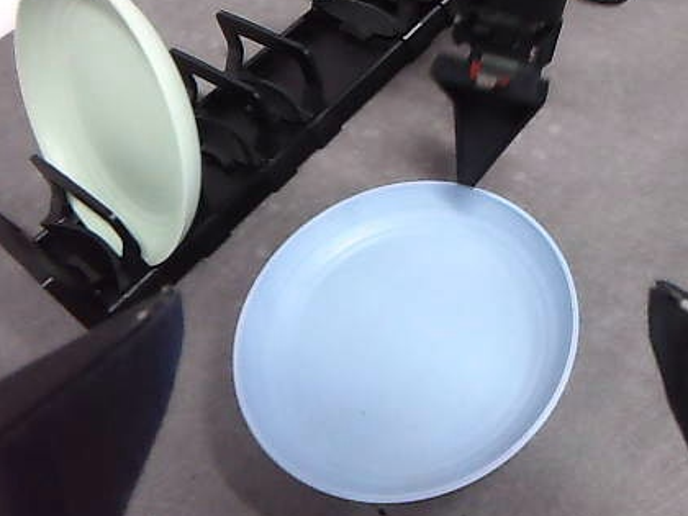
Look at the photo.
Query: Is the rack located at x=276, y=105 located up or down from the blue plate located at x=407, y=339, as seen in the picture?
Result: up
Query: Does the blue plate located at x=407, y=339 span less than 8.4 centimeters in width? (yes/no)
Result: No.
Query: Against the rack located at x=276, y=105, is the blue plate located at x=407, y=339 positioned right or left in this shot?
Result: right
